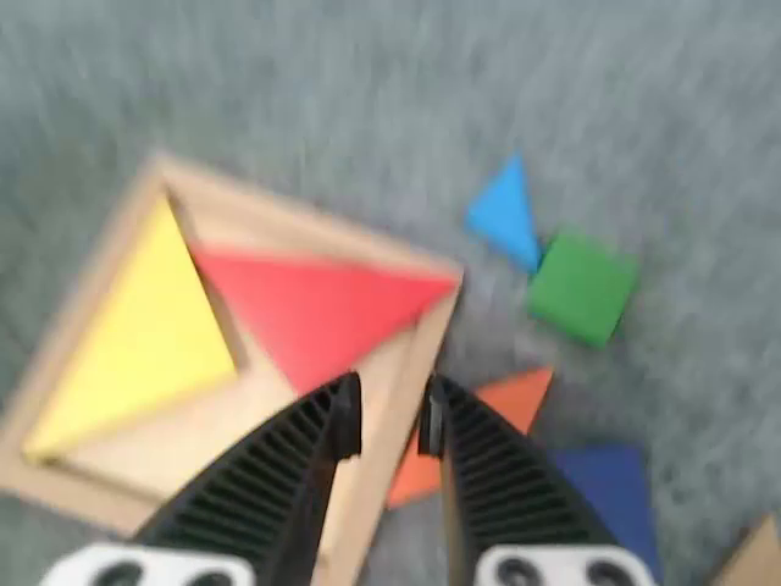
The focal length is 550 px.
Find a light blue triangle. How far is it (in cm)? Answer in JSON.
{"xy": [503, 215], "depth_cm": 20.4}
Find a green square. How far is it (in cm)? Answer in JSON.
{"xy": [585, 288], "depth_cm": 20.2}
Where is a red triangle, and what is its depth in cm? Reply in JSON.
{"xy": [317, 307], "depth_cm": 18.8}
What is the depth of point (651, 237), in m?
0.220
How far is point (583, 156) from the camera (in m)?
0.223
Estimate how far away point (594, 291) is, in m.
0.203
